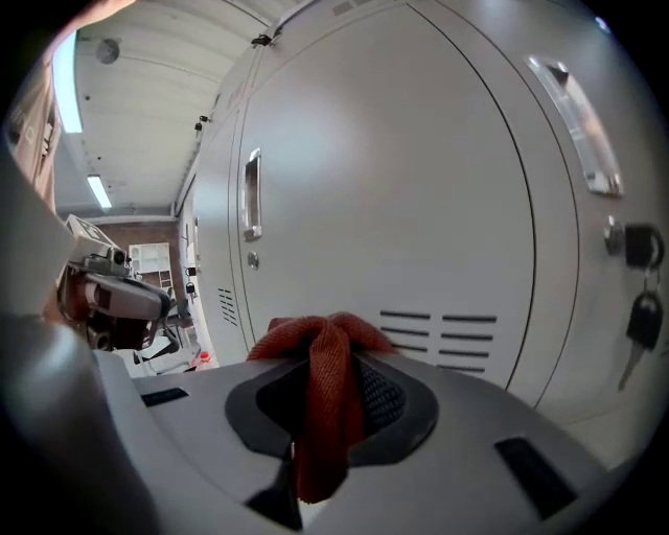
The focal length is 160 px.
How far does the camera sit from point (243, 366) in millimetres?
69

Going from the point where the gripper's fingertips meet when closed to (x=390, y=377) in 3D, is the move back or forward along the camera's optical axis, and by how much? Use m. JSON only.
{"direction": "back", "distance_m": 0.044}

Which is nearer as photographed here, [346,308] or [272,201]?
[346,308]

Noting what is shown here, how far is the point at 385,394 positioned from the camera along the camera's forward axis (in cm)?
6.2

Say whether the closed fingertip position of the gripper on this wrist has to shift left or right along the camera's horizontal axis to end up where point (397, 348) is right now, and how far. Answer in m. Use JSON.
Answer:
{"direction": "right", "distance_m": 0.046}

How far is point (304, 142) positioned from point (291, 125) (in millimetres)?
35

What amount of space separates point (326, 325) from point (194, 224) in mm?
458

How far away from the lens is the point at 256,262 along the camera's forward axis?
0.163m

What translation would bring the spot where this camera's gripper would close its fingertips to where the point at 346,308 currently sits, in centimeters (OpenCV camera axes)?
(1.4, -2.5, 0.0)

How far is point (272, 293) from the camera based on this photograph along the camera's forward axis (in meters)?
0.153

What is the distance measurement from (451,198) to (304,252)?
0.103 meters

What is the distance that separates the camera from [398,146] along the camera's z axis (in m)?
0.075

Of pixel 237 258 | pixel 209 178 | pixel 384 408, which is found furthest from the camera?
pixel 209 178

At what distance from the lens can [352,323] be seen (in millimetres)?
109

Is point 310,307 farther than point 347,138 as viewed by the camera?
Yes

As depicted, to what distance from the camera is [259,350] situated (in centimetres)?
8.5

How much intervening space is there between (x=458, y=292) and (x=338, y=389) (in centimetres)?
8.2

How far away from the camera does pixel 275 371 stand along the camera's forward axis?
0.068 m

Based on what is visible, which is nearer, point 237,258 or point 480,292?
point 480,292

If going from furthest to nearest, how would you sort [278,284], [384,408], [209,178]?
[209,178] > [278,284] > [384,408]

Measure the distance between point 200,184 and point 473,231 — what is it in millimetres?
505

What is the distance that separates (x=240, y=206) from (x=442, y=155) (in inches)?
8.20

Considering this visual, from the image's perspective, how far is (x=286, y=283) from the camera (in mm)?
138

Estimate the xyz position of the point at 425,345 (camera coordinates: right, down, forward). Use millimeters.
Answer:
(53, 45, 80)

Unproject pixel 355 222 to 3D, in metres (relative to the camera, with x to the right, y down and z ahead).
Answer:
(0.013, -0.029, 0.096)

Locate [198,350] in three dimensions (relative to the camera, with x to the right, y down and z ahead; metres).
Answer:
(-1.939, 1.152, 1.656)

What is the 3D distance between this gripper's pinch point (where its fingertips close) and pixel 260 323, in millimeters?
110
